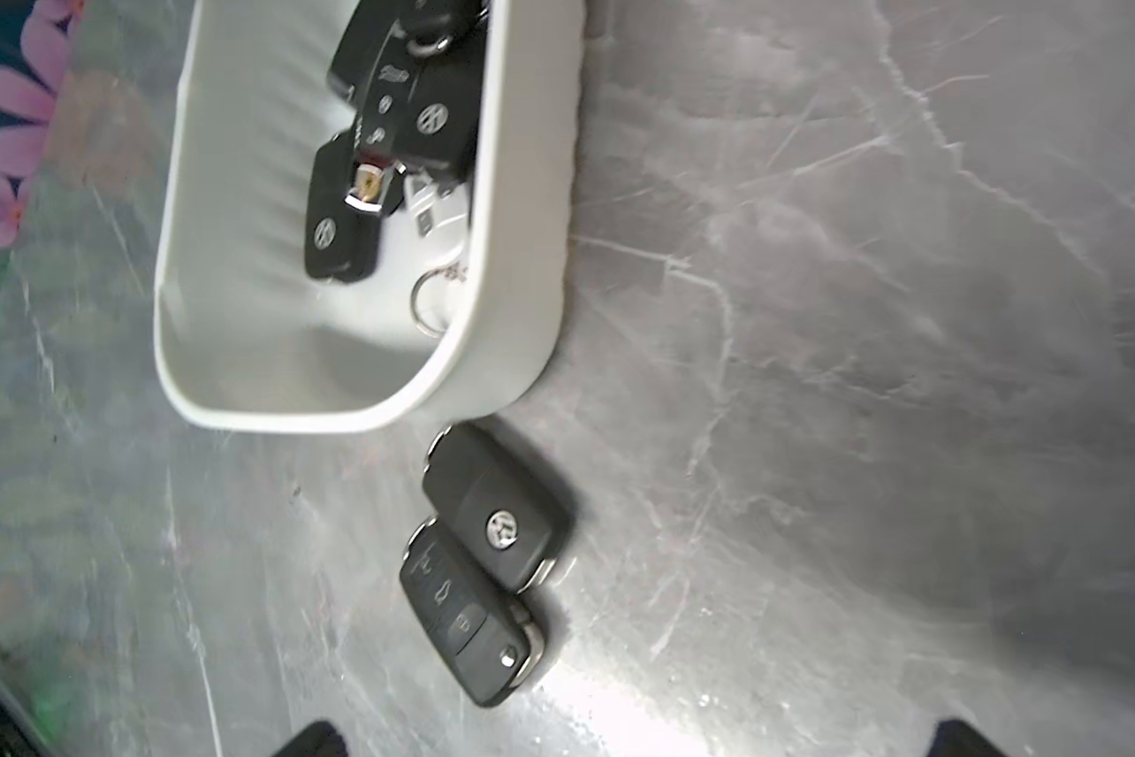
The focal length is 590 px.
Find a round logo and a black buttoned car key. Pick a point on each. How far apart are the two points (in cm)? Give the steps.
Round logo: at (500, 527), depth ≈ 21.2 cm
Black buttoned car key: at (341, 236), depth ≈ 26.5 cm
Gap across the image ≈ 13.8 cm
Depth gap = 26.5 - 21.2 = 5.3 cm
Distance = √(gap across the image² + depth gap²) = √(13.8² + 5.3²) = 14.8 cm
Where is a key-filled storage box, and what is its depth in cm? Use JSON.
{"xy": [283, 350], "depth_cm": 26.4}
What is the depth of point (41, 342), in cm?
41.5
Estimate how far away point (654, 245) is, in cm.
21.6
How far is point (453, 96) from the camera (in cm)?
23.1
